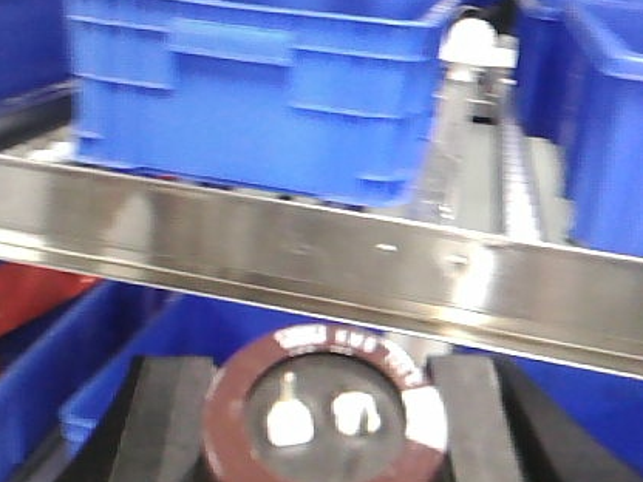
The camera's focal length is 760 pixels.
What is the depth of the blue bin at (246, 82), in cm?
67.0
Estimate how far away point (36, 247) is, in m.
0.68
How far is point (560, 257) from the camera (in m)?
0.59
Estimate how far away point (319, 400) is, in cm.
9.0
